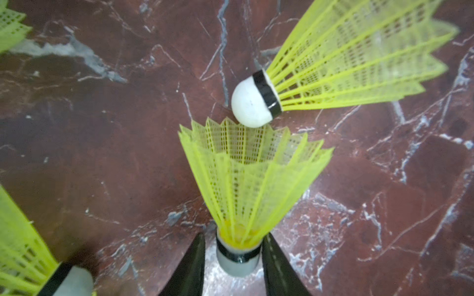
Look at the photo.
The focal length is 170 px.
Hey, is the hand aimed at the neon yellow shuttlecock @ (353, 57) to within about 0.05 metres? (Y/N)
N
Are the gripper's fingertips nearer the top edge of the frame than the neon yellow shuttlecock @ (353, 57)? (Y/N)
N
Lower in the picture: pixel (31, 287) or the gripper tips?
pixel (31, 287)
